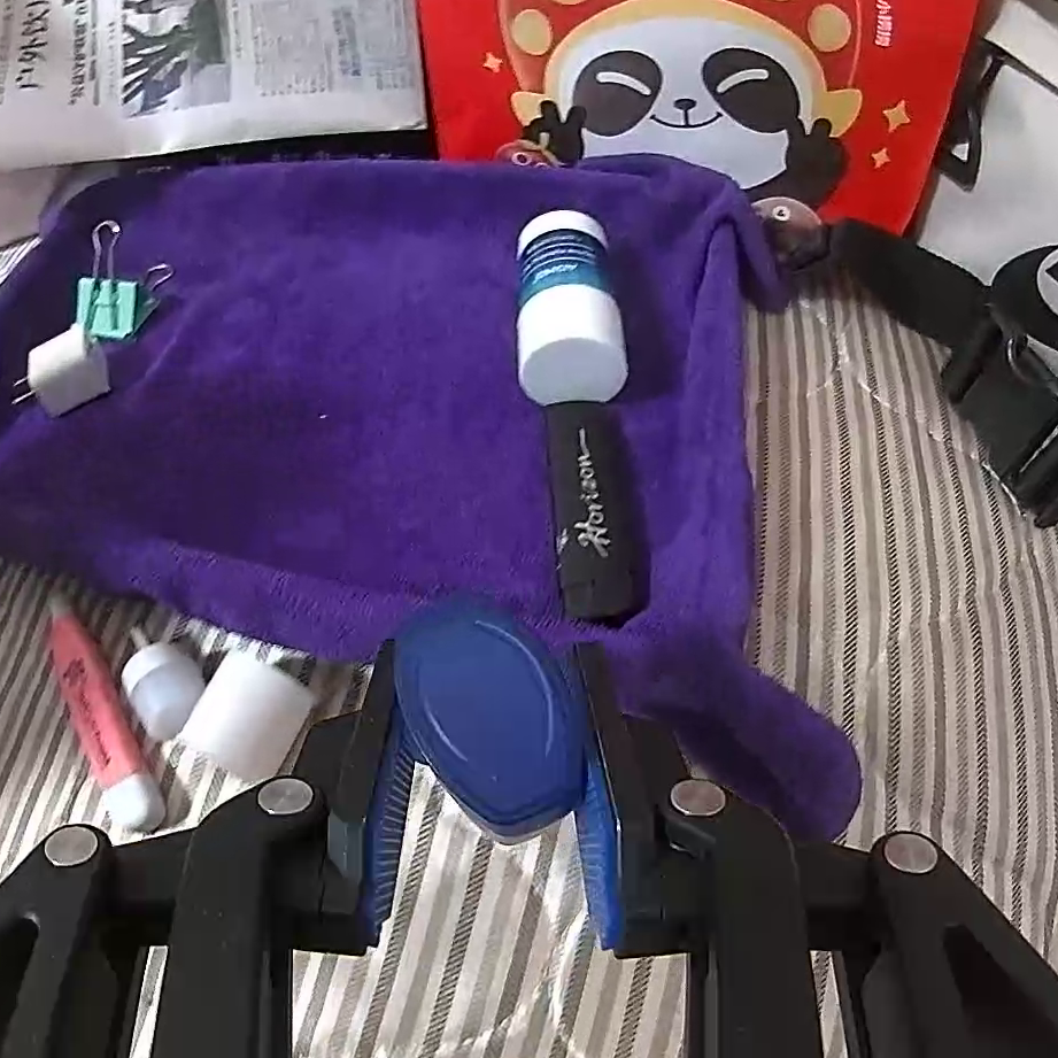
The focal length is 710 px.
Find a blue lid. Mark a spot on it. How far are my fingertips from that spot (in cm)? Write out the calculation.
Where the fingertips would meet: pixel (497, 676), depth ≈ 12.9 cm
Blue lid: pixel (486, 699), depth ≈ 9.4 cm
Forward = object depth − fingertip depth = 9.4 − 12.9 = -3.5 cm
Right of the fingertips ≈ -0.2 cm
Down from the fingertips ≈ -0.7 cm
Total distance = √(forward² + right² + down²) = √((-3.5)² + (-0.2)² + (-0.7)²) = 3.6 cm
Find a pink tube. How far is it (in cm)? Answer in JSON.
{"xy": [84, 678], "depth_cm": 19.0}
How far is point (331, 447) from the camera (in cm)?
24.3
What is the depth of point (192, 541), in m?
0.225
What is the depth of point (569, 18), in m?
0.239
